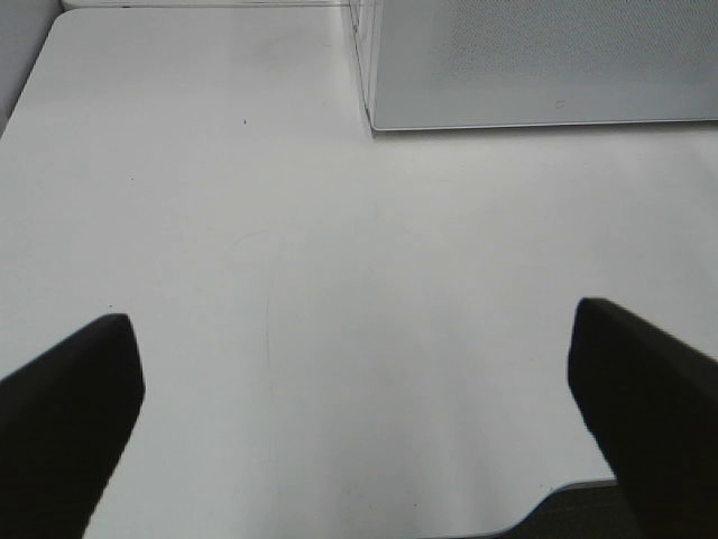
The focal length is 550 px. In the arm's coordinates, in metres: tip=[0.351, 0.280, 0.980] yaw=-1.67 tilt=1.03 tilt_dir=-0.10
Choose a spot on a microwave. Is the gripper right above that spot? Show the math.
Microwave: pixel (444, 64)
Where the gripper would land: below the image
Error right in the image ~ 0.083 m
Error up in the image ~ 0.390 m
Image right, in the arm's axes = (cos(yaw), sin(yaw)) = (cos(-1.67), sin(-1.67)) = (-0.099, -0.995)
Image up, in the arm's axes = (-sin(yaw), cos(yaw)) = (0.995, -0.099)
Move = error right * image right + error up * image up = 0.083 * (-0.099, -0.995) + 0.390 * (0.995, -0.099) = (0.380, -0.121) m
Target = tip + move = (0.351, 0.280) + (0.380, -0.121) = (0.731, 0.159) m
Distance to move = sqrt(0.380**2 + (-0.121)**2) = 0.399 m
Lined up (within 0.02 m)? 0.399 >= 0.02, so no
